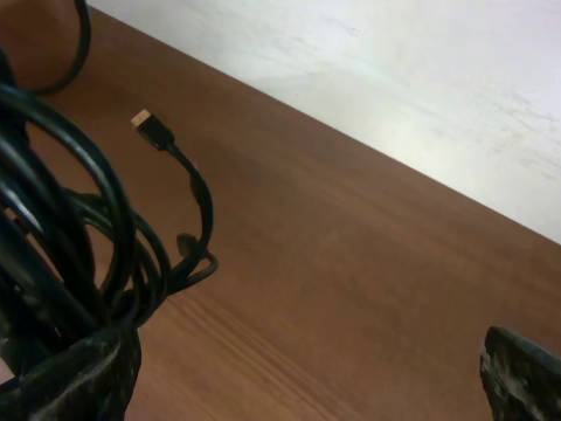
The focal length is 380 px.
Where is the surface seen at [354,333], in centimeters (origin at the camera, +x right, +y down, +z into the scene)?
(10.0, 16.6, 50.3)

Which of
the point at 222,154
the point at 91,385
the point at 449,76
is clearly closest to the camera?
the point at 91,385

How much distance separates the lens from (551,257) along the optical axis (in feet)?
1.862

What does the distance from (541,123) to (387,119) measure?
0.228m

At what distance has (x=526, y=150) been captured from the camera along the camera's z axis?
0.506 meters

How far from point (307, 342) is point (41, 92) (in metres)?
0.675

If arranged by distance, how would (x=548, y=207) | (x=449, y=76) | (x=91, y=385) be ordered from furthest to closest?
1. (x=548, y=207)
2. (x=449, y=76)
3. (x=91, y=385)

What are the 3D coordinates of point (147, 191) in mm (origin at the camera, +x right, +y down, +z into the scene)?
(-211, -31, 628)

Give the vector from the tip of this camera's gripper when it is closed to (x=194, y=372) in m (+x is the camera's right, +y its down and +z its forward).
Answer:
(-0.113, 0.165, 0.383)

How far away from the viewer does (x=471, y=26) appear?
440mm

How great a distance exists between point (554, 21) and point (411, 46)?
170 mm

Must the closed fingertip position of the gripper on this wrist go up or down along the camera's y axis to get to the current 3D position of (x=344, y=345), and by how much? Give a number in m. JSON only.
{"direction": "down", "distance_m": 0.144}

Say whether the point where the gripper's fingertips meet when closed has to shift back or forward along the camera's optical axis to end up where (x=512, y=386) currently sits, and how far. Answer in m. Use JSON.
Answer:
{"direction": "back", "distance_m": 0.017}

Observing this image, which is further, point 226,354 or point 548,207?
point 548,207

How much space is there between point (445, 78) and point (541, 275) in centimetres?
33.6

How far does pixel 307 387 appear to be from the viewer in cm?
46.7

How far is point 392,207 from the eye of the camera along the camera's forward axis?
0.617 m

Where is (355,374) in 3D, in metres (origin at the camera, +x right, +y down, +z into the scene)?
(0.096, 0.209, 0.475)

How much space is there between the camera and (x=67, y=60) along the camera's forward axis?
2.646ft

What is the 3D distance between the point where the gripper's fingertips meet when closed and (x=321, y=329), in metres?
0.434

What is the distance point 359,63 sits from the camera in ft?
1.901

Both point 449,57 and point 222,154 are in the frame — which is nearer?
point 449,57

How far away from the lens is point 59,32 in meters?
0.858

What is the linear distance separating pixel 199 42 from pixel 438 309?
0.665m

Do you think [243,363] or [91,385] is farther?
[243,363]

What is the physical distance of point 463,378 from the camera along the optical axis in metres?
0.472

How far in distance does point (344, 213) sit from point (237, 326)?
24.1 centimetres
